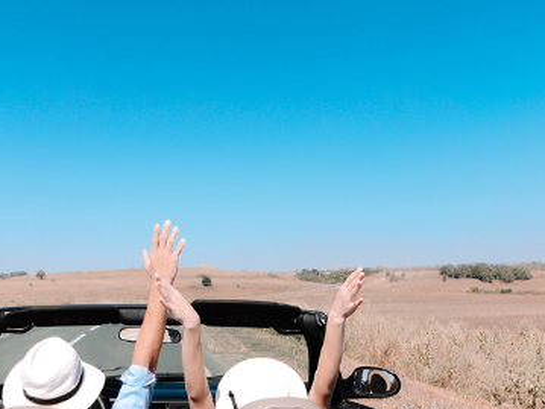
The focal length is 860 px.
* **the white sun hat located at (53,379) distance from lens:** 2.39 m
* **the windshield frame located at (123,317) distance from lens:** 3.52 m
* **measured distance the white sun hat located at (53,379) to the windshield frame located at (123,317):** 1.14 m
